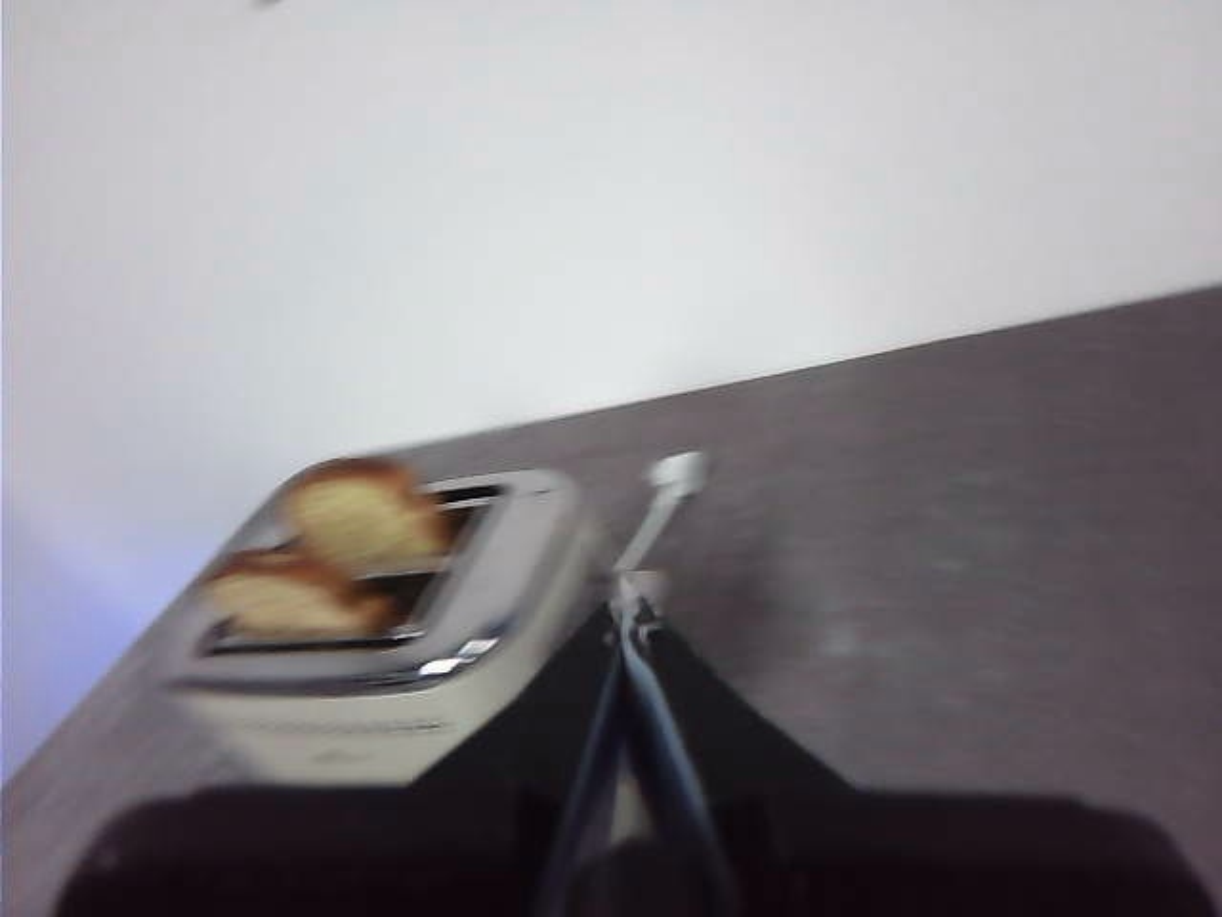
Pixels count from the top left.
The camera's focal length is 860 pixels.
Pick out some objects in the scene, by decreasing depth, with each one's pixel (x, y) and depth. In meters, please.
- bread slice: [359, 516], 0.491 m
- bread slice: [260, 593], 0.439 m
- white toaster: [526, 564], 0.423 m

